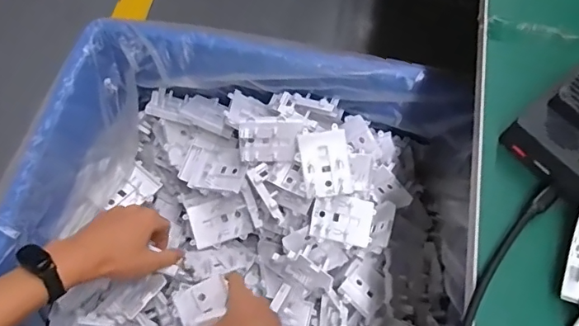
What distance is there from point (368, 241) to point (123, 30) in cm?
40.4

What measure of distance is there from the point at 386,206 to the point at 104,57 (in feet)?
1.336

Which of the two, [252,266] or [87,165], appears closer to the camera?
[87,165]

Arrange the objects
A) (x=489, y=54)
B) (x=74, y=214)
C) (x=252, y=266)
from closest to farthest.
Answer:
1. (x=489, y=54)
2. (x=74, y=214)
3. (x=252, y=266)

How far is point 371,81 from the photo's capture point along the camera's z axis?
0.549 meters

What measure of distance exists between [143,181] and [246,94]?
0.189m

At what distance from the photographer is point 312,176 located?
1.917ft

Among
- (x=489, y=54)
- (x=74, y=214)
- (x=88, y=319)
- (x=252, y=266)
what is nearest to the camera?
(x=489, y=54)

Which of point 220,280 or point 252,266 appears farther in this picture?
point 252,266

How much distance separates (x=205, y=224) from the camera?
645 millimetres

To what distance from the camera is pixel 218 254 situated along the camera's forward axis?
62.9 cm

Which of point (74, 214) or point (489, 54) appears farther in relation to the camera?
point (74, 214)

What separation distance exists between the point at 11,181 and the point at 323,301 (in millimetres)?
410

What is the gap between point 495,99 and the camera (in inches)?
13.77

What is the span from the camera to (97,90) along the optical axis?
58.4 centimetres

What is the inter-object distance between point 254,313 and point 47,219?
0.276m

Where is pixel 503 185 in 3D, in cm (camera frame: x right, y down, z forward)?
(14.8, 1.5, 33.5)

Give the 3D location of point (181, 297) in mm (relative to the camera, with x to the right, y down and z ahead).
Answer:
(-120, 149, 530)

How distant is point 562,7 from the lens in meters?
0.381

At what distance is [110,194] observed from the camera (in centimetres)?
60.8

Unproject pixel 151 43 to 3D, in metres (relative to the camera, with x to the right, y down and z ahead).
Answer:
(-0.172, -0.148, 0.573)

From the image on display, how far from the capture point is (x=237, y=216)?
65.6 centimetres

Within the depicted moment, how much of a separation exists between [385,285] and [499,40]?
0.342 m
